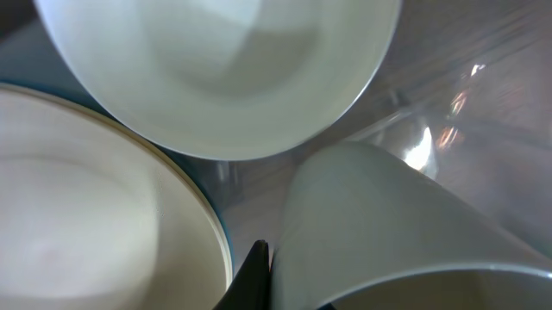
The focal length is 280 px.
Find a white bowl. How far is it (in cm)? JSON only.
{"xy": [227, 77], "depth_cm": 14.2}
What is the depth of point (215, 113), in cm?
12.8
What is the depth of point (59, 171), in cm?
15.1
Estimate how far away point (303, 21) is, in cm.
13.5
